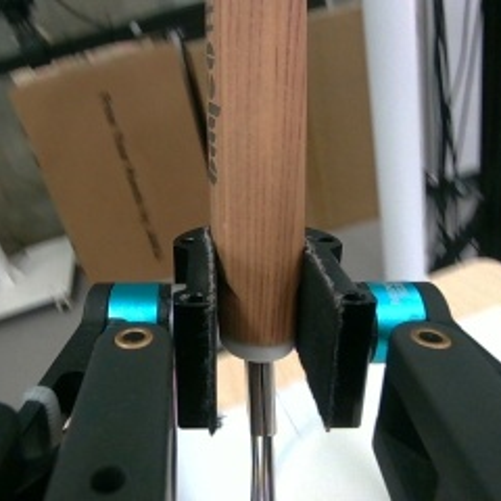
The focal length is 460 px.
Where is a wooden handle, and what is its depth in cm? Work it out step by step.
Pixel: (253, 26)
Edge pixels: (211, 180), (303, 180)
Span in the image = 303 - 211 = 92 px
Real span ≈ 1.8 cm
Depth = focal length · real span / span in the image = 460 · 1.8 / 92 = 9.0 cm
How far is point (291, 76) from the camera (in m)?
0.084
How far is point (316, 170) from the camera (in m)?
1.930
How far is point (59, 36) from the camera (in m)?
0.942
